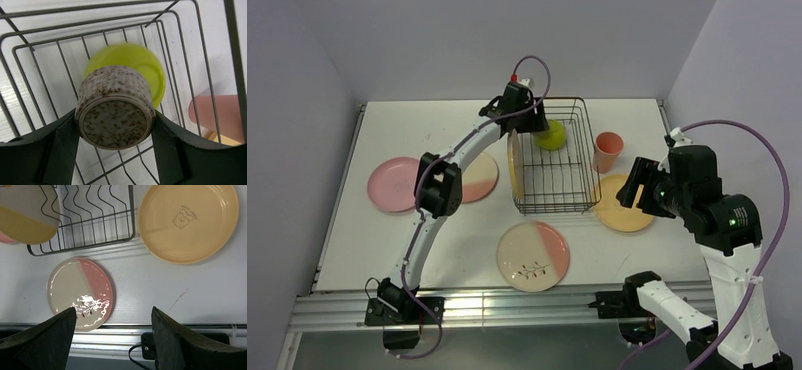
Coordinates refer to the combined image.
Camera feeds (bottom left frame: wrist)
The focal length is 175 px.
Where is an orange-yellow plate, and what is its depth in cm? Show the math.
Location: (188, 220)
Endpoints: (138, 224), (236, 224)
Size in the image = 236 - 138 = 98 px
Real size ≈ 19.8 cm
Depth = focal length · real size / size in the image = 175 · 19.8 / 98 = 35.4 cm
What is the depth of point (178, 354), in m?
0.078
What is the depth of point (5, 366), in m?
0.059
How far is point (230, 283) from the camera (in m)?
0.378
